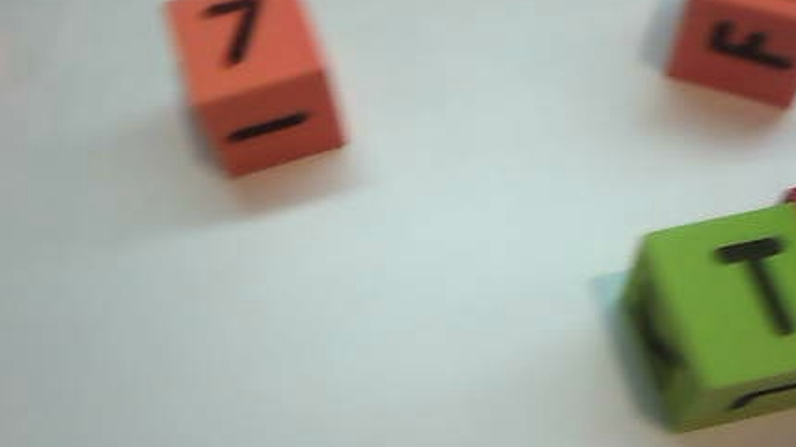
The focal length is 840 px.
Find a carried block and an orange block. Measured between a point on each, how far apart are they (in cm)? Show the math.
Carried block: at (741, 311), depth ≈ 24.4 cm
Orange block: at (761, 4), depth ≈ 30.2 cm
Gap in the image plane ≈ 10.5 cm
Depth gap = 30.2 - 24.4 = 5.8 cm
Straight-line distance = sqrt(gap in the image plane^2 + depth gap^2) = sqrt(10.5^2 + 5.8^2) = 12.0 cm
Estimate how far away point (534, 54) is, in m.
0.360
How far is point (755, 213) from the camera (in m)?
0.260
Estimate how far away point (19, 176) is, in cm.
34.2
